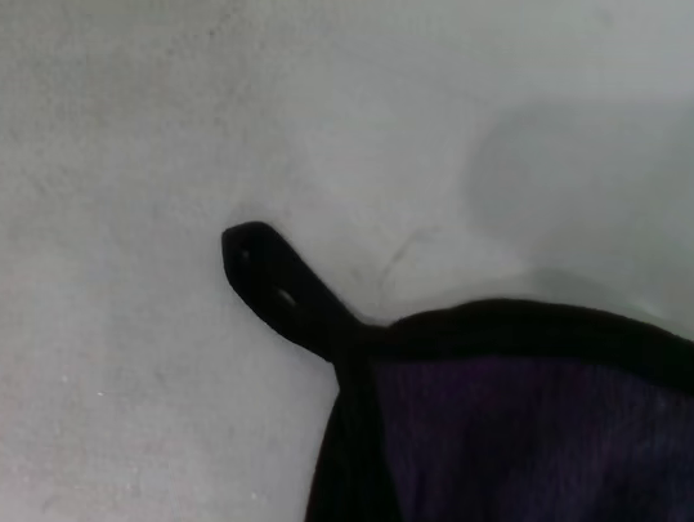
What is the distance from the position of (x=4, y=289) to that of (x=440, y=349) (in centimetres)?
10.7

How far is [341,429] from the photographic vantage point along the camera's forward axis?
0.627ft

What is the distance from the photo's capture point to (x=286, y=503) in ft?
0.618

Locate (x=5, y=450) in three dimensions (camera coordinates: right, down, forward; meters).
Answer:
(-0.080, 0.044, 0.184)

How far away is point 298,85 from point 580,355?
0.328 feet

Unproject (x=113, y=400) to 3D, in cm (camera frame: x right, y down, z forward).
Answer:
(-5.6, 3.3, 18.8)

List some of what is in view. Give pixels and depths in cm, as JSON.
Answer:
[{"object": "rag", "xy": [540, 442], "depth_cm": 19.4}, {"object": "table", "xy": [90, 379], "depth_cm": 18.8}]

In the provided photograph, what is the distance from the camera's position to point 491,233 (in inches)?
7.99

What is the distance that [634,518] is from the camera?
7.61 inches

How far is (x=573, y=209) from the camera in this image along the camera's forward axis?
0.206m

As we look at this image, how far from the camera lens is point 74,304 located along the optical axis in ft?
0.624

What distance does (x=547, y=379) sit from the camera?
7.76 inches

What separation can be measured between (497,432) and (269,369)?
0.059 meters

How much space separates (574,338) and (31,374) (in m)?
0.134

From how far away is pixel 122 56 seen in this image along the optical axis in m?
0.200
